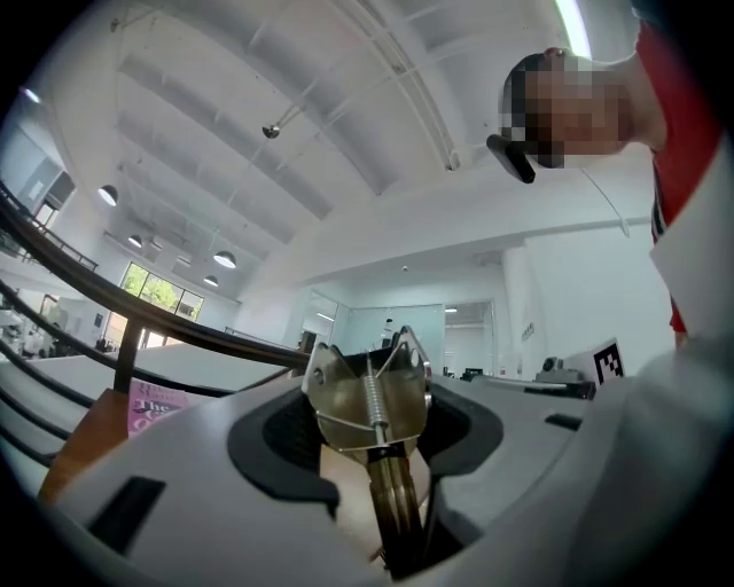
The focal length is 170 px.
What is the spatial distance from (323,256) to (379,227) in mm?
1174

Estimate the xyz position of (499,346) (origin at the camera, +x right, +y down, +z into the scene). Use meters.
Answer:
(2.337, 0.975, 2.532)

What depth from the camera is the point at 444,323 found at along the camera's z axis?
3322 mm

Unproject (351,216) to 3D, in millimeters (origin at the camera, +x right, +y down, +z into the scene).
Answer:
(-282, -1412, 3064)

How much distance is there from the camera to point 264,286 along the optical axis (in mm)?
4560

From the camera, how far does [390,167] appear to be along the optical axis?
2429 mm

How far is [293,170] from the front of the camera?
106.85 inches

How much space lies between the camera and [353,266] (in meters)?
2.409

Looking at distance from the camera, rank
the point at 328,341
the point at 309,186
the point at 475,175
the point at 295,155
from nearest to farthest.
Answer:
the point at 475,175 < the point at 295,155 < the point at 309,186 < the point at 328,341

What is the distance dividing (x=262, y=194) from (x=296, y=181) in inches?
37.24

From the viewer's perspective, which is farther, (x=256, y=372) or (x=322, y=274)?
(x=322, y=274)

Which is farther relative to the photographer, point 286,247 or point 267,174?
point 286,247

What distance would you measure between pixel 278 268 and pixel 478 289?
190.13 inches

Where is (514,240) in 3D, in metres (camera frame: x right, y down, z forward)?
(1.369, -0.478, 1.282)

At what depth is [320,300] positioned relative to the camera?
14.495 feet

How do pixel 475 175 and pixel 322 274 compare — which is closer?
pixel 475 175

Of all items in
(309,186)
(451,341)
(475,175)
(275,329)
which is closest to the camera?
(475,175)

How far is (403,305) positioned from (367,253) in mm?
2065

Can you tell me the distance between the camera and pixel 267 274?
470.1 centimetres

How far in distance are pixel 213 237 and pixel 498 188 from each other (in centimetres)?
670.9

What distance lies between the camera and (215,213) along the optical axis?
3.506 m

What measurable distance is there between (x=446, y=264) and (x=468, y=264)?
49.5 cm

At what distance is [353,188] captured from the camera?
2.973 m
